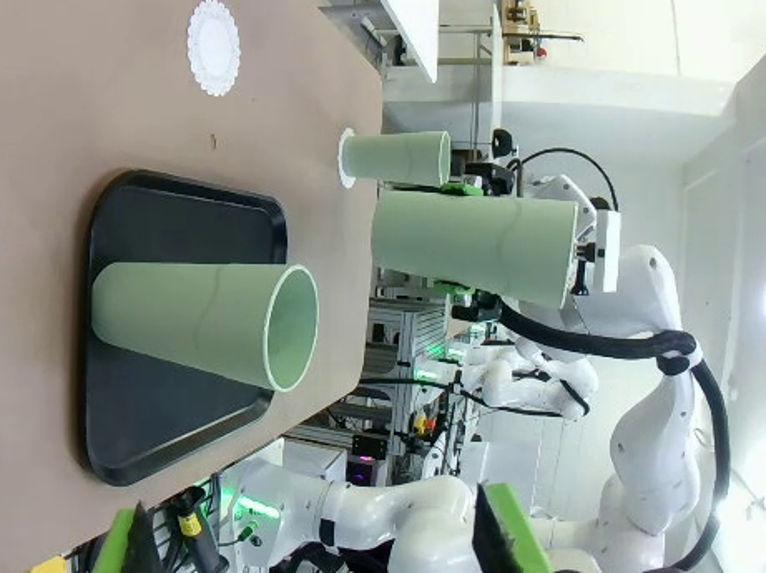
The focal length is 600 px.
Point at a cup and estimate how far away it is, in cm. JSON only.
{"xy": [238, 323], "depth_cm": 37.3}
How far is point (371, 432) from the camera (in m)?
2.797
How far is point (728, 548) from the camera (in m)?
2.736
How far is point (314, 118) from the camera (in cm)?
81.0
